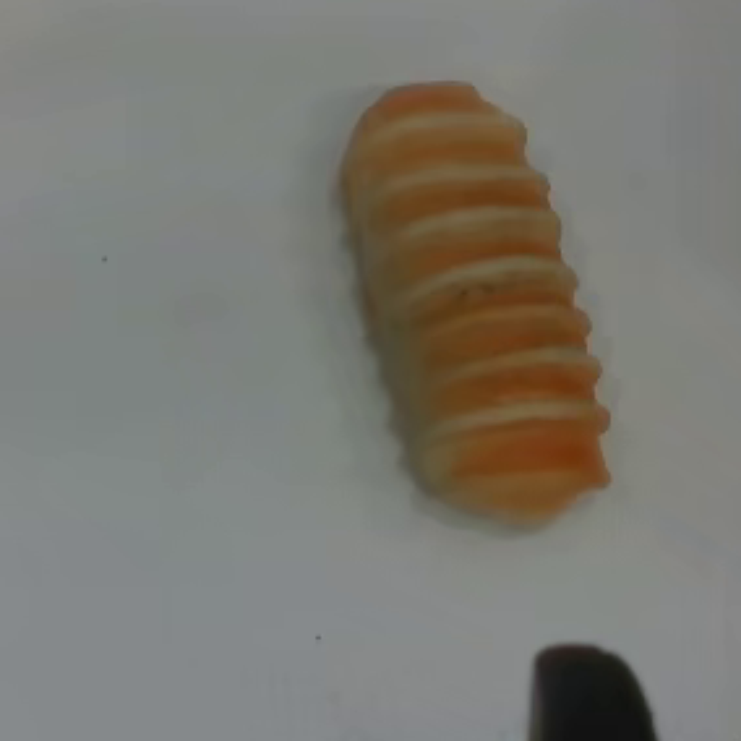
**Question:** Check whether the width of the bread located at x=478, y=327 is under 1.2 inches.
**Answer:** No

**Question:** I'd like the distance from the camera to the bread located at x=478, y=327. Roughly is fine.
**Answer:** 18 inches

